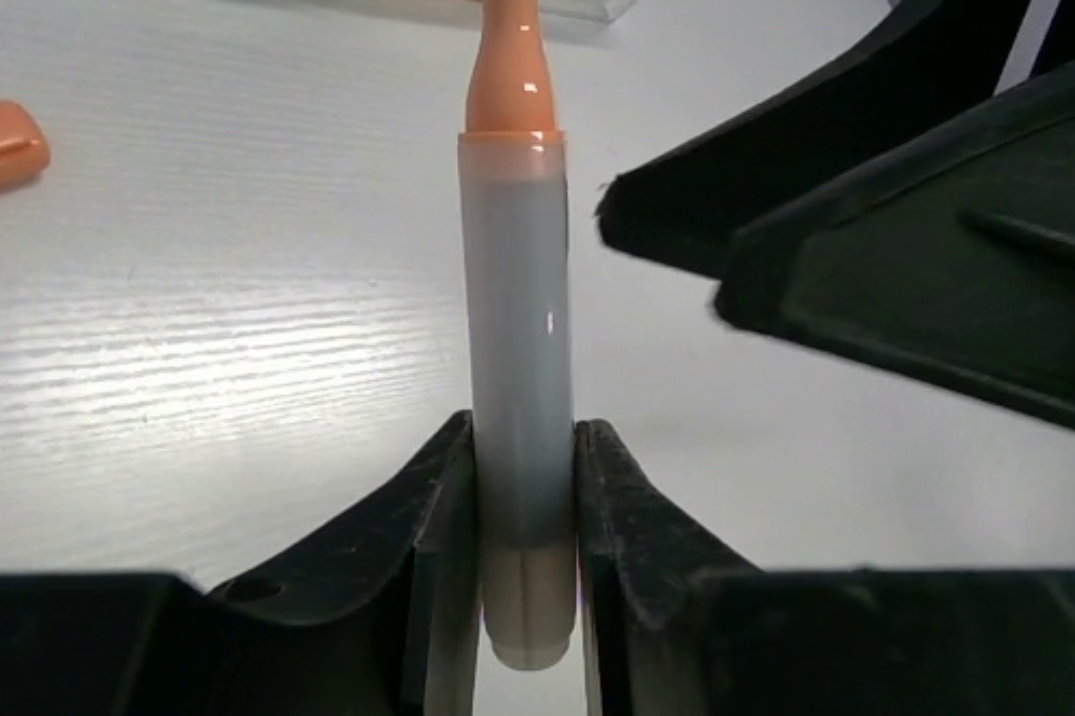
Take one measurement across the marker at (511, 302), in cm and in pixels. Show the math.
Physical span ≈ 1.3 cm
Opposite edges: (468, 305), (567, 300)
Span in the image = √((567 − 468)² + (305 − 300)²) = 99 px
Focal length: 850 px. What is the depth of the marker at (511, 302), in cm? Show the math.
Distance from the camera = focal length × physical span ÷ span in the image = 850 × 1.3 ÷ 99 = 11.2 cm
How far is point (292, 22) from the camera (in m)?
0.340
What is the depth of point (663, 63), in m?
0.497
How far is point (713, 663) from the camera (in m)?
0.033
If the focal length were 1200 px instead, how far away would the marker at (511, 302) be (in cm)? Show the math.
Distance from the camera = focal length × physical span ÷ span in the image = 1200 × 1.3 ÷ 99 = 15.8 cm
